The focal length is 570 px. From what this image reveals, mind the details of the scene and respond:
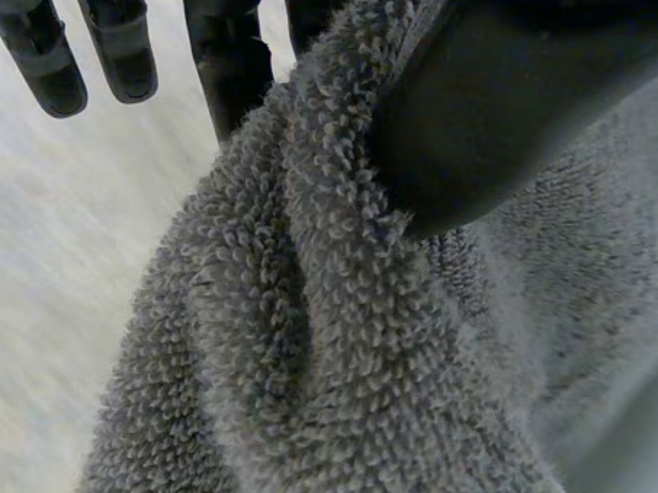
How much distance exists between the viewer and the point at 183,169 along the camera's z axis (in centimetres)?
64.5

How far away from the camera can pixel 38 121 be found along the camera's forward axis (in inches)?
23.00

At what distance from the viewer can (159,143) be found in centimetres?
63.7

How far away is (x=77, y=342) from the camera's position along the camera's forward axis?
0.565 meters

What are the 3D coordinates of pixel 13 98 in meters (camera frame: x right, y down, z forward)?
(-0.326, -0.154, 0.577)

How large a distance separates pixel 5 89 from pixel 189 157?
199 millimetres

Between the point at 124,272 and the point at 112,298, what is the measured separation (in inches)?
1.19

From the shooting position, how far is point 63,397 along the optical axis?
55.0 cm

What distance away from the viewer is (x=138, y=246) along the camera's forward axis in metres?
0.608

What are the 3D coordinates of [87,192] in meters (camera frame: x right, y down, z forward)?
(-0.256, -0.057, 0.594)

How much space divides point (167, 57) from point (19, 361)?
0.371 m

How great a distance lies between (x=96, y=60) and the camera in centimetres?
62.0

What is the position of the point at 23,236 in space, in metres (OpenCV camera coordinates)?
(-0.307, -0.010, 0.559)

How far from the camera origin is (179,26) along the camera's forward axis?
0.670m

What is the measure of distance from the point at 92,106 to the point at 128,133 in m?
0.046

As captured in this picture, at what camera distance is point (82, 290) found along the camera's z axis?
57.5cm
